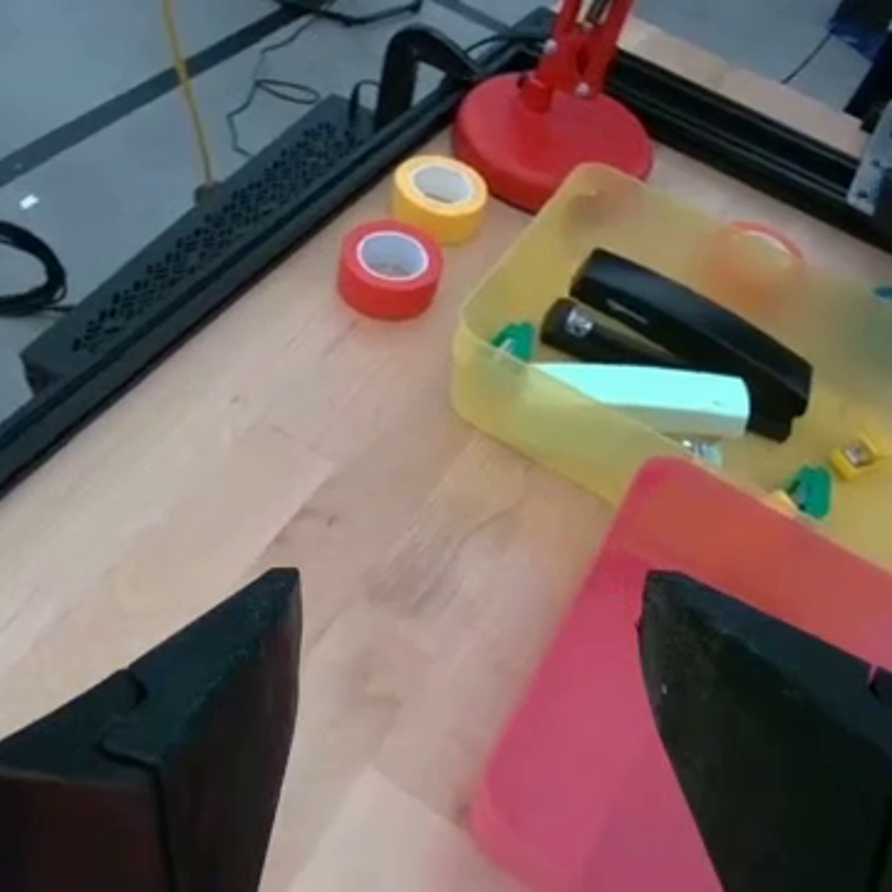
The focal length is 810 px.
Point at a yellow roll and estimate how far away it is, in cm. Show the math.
Pixel: (442, 194)
Endpoints: (393, 174), (482, 219)
Size in the image = sqrt((482 - 393)^2 + (219 - 174)^2) = 100 px
Physical size: about 6.4 cm
Depth = focal length * physical size / size in the image = 810 * 6.4 / 100 = 51.8 cm
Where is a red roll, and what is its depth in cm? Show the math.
Pixel: (392, 261)
Endpoints: (340, 270), (442, 270)
Size in the image = 442 - 340 = 102 px
Physical size: about 6.0 cm
Depth = focal length * physical size / size in the image = 810 * 6.0 / 102 = 47.6 cm
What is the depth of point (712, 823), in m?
0.09
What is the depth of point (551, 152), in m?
0.56
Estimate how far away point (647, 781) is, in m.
0.34
